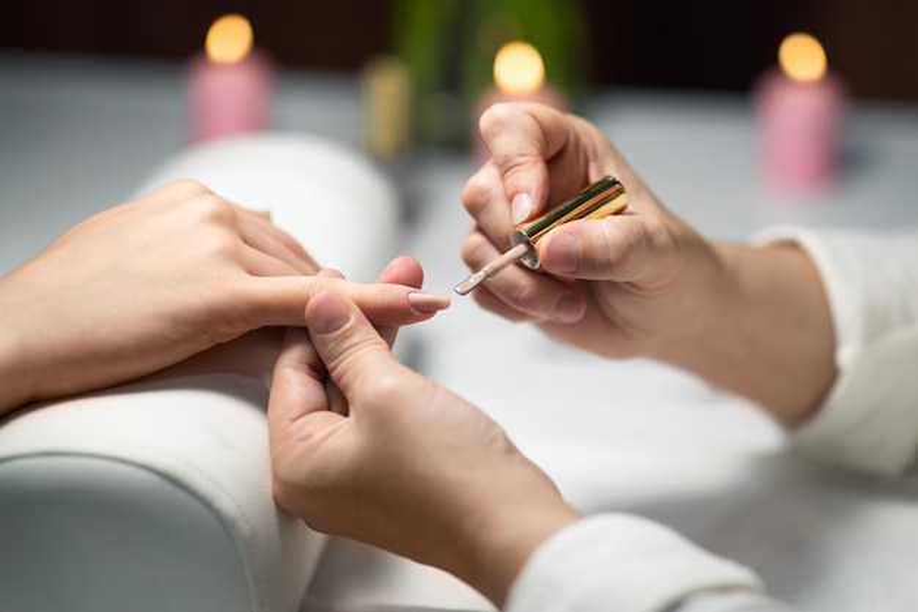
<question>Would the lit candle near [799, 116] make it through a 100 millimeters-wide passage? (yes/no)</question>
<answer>yes</answer>
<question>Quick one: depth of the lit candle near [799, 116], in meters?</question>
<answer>Estimated at 1.141 meters.</answer>
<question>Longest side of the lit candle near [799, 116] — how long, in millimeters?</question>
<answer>Best guess, 95 millimeters.</answer>
